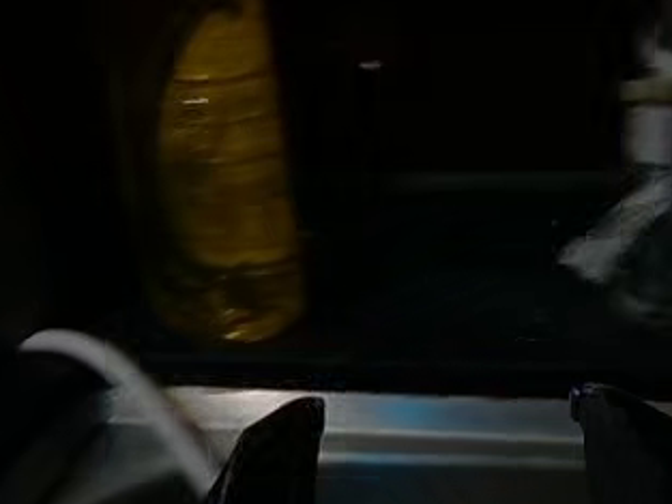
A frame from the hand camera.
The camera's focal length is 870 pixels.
Input: The spot at pixel (245, 262) — depth?
[1] 416 mm
[2] 267 mm
[3] 110 mm
[4] 172 mm
Output: [1] 416 mm
Input: What's the depth of the spot at pixel (284, 209) in this frame?
[1] 266 mm
[2] 617 mm
[3] 405 mm
[4] 174 mm
Output: [3] 405 mm
Input: what is distance of the spot at pixel (129, 134) to the camera
[1] 412 mm
[2] 592 mm
Output: [1] 412 mm
Input: i need the depth for the spot at pixel (417, 181)
[1] 438 mm
[2] 222 mm
Output: [1] 438 mm
Input: Estimate the distance that separates the spot at pixel (617, 303) and the spot at pixel (417, 181).
[1] 174 mm
[2] 115 mm
[3] 265 mm
[4] 402 mm
Output: [2] 115 mm
